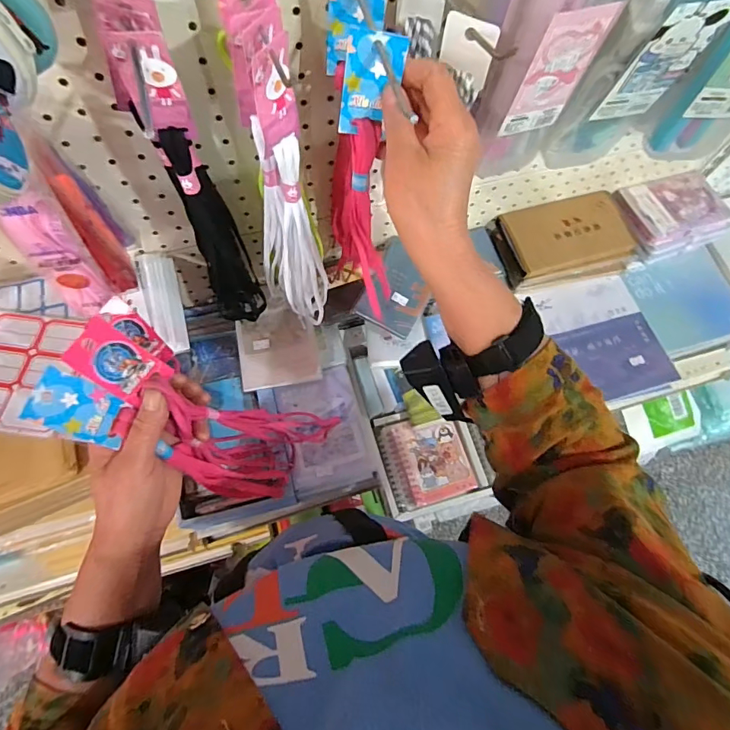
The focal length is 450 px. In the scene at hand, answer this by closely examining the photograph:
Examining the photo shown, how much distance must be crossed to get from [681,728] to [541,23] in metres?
0.389

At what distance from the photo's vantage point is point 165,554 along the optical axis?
0.583 m

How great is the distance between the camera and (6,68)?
223 mm

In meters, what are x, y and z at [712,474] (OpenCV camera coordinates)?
(1.117, 0.350, 1.444)

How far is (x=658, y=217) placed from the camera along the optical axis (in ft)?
2.165

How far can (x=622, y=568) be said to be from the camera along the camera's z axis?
0.262m

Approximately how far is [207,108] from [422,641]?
1.394ft

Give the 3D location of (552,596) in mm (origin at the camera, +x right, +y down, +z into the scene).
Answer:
(106, 131, 255)

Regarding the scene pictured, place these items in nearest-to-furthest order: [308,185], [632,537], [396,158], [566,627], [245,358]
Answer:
1. [566,627]
2. [632,537]
3. [396,158]
4. [308,185]
5. [245,358]

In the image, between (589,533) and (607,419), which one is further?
(607,419)

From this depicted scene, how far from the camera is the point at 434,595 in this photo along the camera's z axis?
0.961ft

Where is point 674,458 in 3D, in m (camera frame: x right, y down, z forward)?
(0.997, 0.300, 1.450)

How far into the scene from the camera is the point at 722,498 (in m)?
1.423

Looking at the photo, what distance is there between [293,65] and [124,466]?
33.8 centimetres

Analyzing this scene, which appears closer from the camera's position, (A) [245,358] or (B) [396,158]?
(B) [396,158]

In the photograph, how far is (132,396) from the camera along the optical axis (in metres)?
0.338

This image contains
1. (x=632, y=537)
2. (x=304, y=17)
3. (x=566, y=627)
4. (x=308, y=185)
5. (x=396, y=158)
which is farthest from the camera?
(x=308, y=185)

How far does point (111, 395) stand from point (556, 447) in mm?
335

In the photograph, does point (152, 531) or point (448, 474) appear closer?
point (152, 531)

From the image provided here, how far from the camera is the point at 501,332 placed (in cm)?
32.4

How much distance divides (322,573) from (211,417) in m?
0.166

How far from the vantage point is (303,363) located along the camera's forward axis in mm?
573

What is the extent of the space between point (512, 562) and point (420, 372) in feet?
0.467
